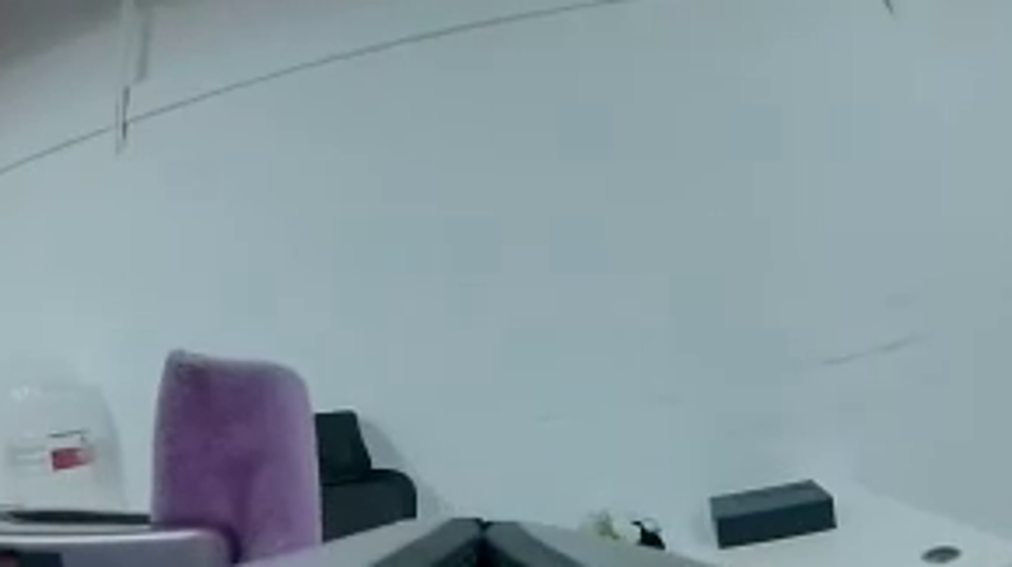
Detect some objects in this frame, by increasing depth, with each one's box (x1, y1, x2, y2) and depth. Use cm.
purple chair: [151, 350, 322, 564]; 17.7 cm
dark gray box: [711, 480, 837, 546]; 91.8 cm
black office chair: [315, 413, 417, 542]; 114.7 cm

